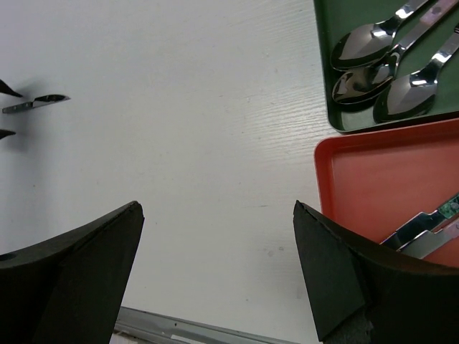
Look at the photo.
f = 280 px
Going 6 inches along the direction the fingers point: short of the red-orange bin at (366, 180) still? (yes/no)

No.

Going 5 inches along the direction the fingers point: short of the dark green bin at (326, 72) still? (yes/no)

Yes.

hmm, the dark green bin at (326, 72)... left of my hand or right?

Right.

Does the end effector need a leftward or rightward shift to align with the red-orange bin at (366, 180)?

Right.

